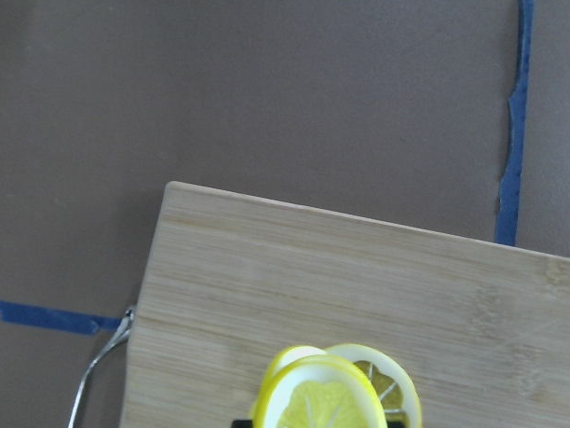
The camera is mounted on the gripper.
So how far away from us is the loose lemon slice seen at (386,380) in this picture? -> 174 mm.
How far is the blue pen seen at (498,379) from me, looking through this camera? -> No blue pen in view, so I can't say.
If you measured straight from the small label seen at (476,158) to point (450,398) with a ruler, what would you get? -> I can't spot any small label.
What's the distance from my viewpoint to point (307,283)? -> 199 mm.
